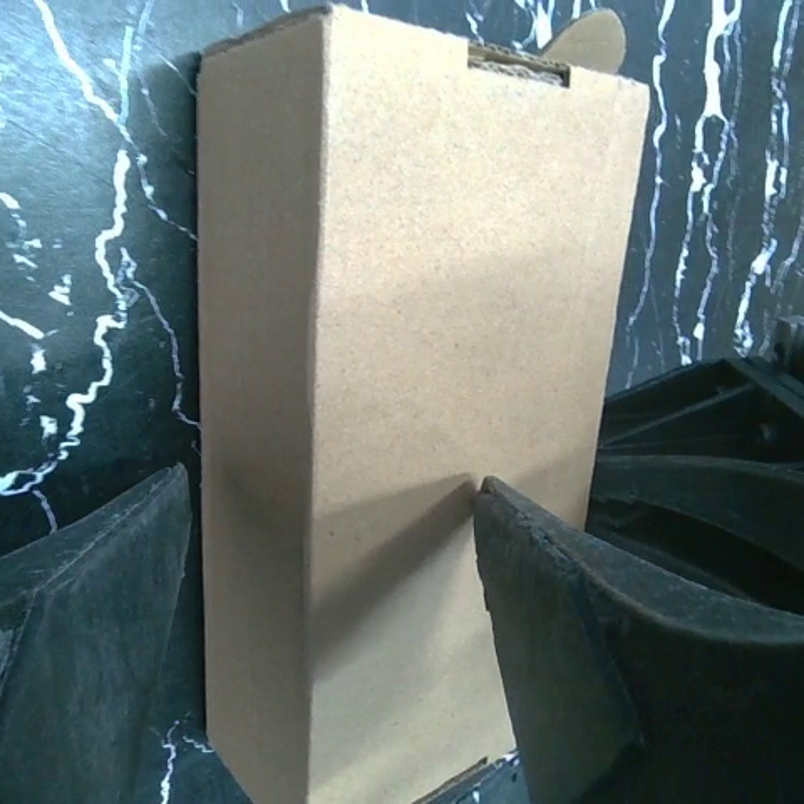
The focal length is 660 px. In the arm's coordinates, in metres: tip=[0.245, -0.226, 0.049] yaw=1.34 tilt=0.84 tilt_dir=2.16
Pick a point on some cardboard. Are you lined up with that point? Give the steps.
Cardboard: pixel (417, 200)
Spot straight below the gripper: (328, 489)
Error right in the image ~ 0.006 m
Error up in the image ~ 0.062 m
Image right, in the arm's axes = (cos(yaw), sin(yaw)) = (cos(1.34), sin(1.34)) = (0.229, 0.973)
Image up, in the arm's axes = (-sin(yaw), cos(yaw)) = (-0.973, 0.229)
Move = error right * image right + error up * image up = 0.006 * (0.229, 0.973) + 0.062 * (-0.973, 0.229) = (-0.059, 0.020) m
Target = tip + move = (0.245, -0.226) + (-0.059, 0.020) = (0.186, -0.206) m
Length of the move = sqrt((-0.059)**2 + 0.020**2) = 0.062 m
Lined up (within 0.02 m)? 0.062 >= 0.02, so no
